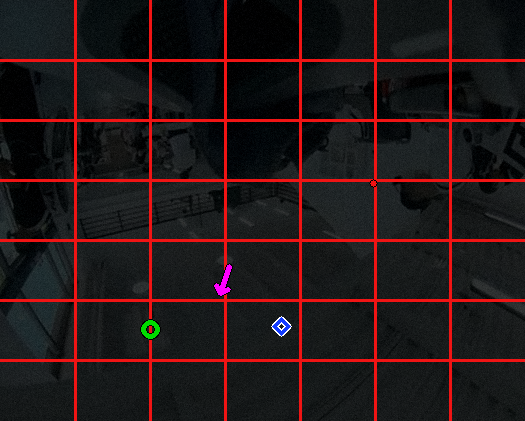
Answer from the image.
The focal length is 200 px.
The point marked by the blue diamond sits 1.59 meters from the camera.
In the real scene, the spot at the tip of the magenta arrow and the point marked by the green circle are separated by 2.76 meters, point to point.
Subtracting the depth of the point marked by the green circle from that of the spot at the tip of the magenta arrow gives 2.45 meters.
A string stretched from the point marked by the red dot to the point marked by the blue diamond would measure 3.24 meters.
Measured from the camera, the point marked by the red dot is 3.81 meters away.
